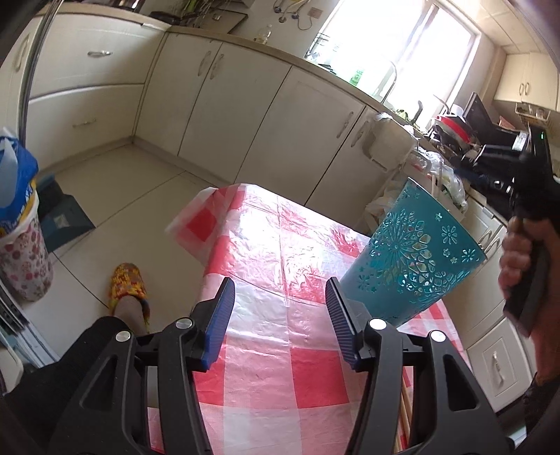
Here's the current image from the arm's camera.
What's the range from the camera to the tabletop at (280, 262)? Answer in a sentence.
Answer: It's 244 millimetres away.
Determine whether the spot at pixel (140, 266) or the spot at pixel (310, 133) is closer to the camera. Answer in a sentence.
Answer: It's the spot at pixel (140, 266).
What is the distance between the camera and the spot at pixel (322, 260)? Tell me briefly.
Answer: Estimated at 290 millimetres.
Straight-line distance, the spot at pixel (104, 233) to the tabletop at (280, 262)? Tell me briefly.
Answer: 710 millimetres
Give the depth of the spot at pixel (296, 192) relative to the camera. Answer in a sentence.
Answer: The camera is 1063 millimetres from the spot at pixel (296, 192).
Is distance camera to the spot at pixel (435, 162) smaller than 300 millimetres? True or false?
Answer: False
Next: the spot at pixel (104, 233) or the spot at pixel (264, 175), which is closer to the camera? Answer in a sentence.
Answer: I'd say the spot at pixel (104, 233).
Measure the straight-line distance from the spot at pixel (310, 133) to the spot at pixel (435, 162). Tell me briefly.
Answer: Roughly 556 millimetres.
